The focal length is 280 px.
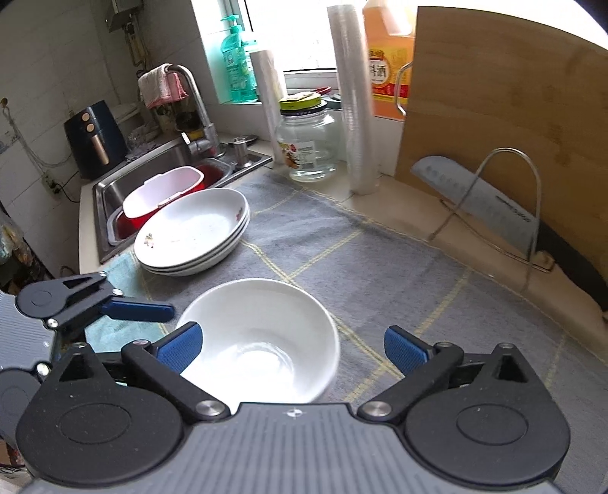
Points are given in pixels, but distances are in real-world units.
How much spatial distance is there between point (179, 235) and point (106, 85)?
1677 millimetres

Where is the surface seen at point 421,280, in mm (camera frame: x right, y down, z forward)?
(143, 24, 291)

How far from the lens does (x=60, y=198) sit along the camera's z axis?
1331mm

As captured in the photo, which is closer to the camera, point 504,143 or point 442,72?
point 504,143

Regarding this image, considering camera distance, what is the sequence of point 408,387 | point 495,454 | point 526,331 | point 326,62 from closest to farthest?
point 495,454, point 408,387, point 526,331, point 326,62

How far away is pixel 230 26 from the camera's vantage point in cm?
63.3

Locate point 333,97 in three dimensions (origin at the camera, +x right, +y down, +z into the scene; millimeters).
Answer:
(81, -321, 492)

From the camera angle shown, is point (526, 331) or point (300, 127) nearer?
point (526, 331)

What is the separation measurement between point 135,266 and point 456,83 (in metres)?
0.526

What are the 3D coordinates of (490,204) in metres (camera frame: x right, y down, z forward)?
(0.216, -0.060, 0.248)

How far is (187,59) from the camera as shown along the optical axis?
2.503 ft

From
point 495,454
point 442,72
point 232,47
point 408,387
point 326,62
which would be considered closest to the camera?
point 495,454

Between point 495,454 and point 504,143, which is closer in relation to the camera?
point 495,454

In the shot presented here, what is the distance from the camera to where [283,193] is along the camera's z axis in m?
0.476

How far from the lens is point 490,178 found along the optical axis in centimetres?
24.2

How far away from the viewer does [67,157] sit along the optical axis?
1.237 metres

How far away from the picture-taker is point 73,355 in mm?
68

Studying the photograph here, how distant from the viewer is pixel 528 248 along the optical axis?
22.2 centimetres

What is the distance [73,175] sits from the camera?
1.318 meters

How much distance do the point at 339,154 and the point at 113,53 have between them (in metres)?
1.749

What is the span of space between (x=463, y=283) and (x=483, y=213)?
0.083 meters

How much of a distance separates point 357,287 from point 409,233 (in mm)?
115

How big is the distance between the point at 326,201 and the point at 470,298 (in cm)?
25.8
